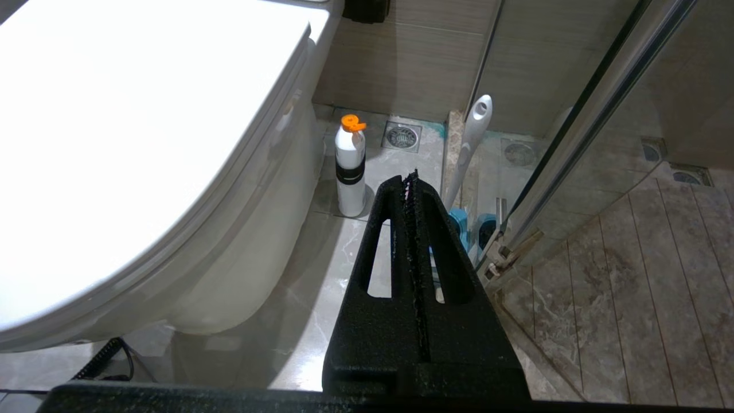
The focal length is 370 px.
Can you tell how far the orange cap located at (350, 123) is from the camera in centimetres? around 61.0 centimeters
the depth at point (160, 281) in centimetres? around 35.3 centimeters
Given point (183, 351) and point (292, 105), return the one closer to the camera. point (292, 105)
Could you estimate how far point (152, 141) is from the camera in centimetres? around 40.2 centimeters
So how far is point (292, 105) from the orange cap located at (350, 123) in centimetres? around 15.3 centimeters
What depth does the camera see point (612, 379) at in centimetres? around 64.1 centimeters
